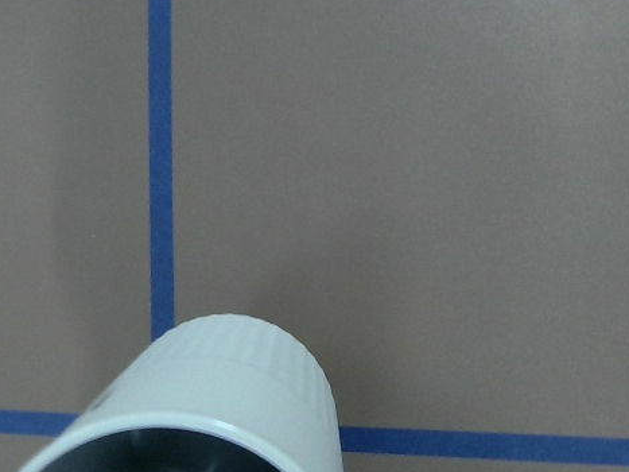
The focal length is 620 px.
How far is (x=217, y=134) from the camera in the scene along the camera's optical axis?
0.253 metres

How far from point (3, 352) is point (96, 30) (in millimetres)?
143

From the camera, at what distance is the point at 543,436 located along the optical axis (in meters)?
0.241

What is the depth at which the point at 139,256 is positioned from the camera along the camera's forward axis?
257 millimetres

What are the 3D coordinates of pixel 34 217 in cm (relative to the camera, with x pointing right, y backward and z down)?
(-12.0, -26.3, -0.8)

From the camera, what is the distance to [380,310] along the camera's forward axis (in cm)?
24.7

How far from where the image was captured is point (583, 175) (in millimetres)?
237

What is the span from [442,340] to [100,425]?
5.70 inches

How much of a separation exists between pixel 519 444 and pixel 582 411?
0.086 feet

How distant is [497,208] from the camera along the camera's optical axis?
0.241 metres

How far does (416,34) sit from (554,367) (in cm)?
13.8

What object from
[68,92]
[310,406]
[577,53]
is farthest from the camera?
[68,92]

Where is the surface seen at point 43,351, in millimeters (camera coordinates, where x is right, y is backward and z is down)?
(-115, -263, 49)

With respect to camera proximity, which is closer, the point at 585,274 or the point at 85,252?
the point at 585,274

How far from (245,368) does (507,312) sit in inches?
4.76

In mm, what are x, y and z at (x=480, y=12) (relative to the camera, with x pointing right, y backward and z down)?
(64, -240, -87)

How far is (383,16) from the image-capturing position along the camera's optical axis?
244 millimetres

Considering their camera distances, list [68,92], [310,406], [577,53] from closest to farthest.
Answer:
[310,406]
[577,53]
[68,92]

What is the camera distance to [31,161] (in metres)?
0.262

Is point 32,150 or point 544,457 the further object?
point 32,150

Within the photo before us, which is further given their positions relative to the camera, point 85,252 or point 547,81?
point 85,252

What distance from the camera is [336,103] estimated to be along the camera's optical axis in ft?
0.811
